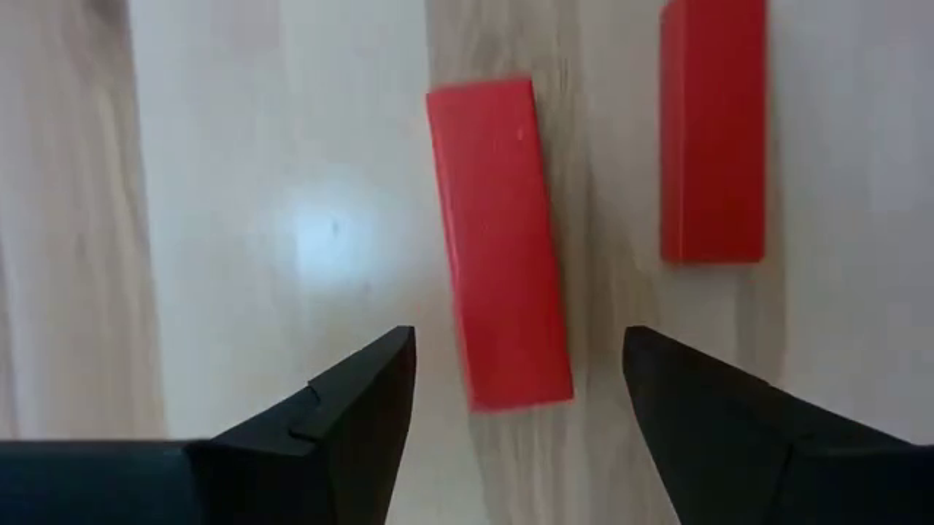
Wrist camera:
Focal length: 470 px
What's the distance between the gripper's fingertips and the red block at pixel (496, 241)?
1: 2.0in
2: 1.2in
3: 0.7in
2
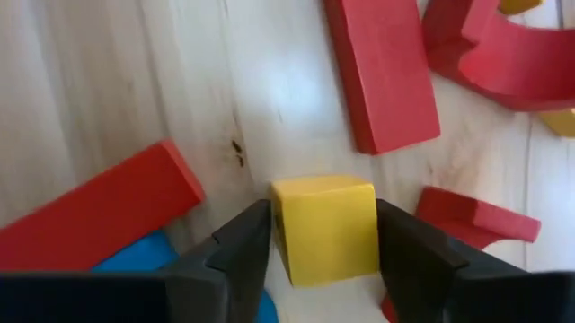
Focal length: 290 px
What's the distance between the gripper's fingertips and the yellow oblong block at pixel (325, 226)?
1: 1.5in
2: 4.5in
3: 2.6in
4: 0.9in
4
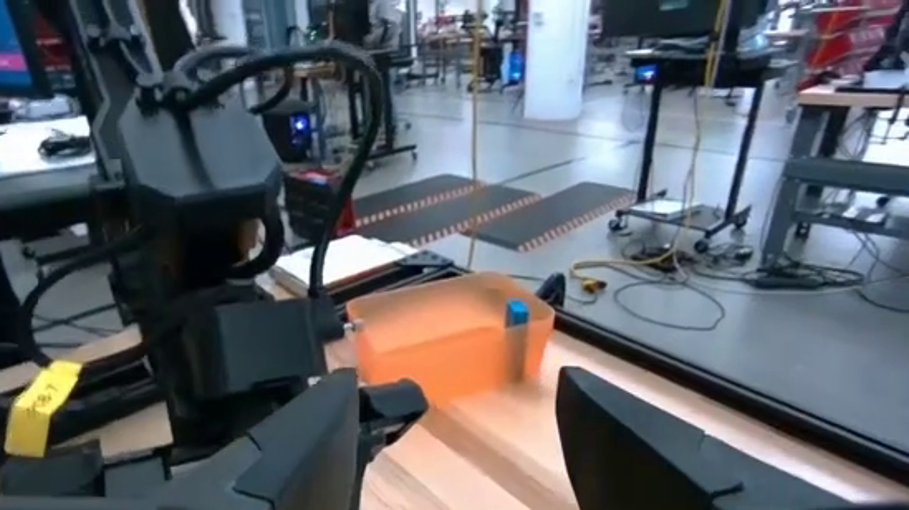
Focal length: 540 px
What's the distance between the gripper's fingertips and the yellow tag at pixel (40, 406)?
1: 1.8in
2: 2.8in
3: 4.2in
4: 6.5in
4
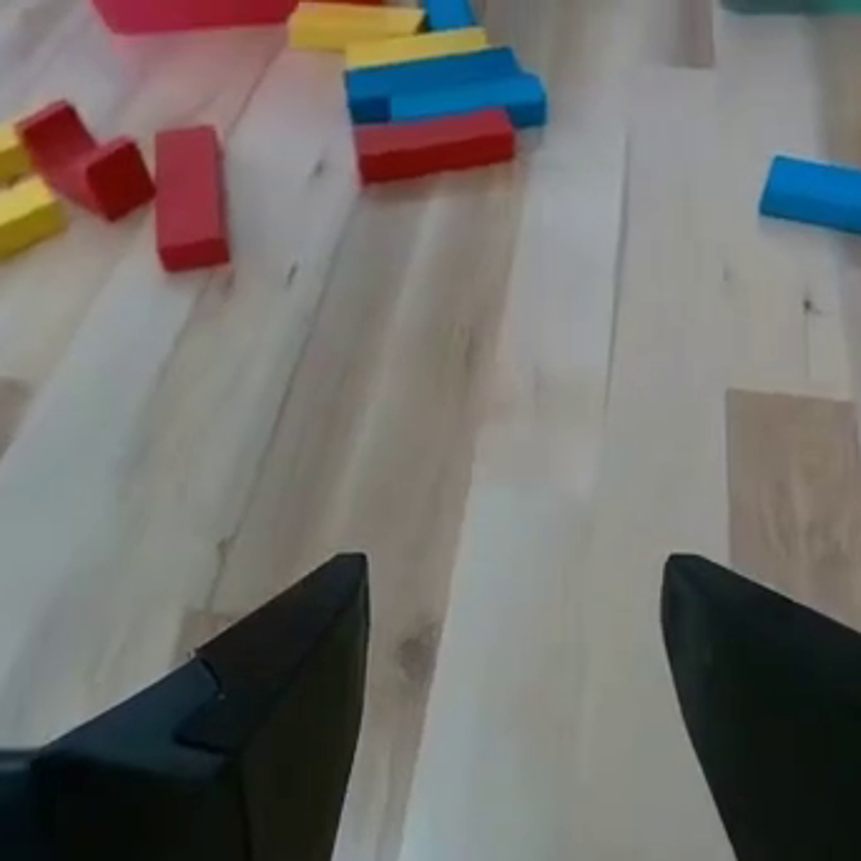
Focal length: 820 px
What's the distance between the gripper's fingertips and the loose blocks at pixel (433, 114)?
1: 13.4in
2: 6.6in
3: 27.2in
1
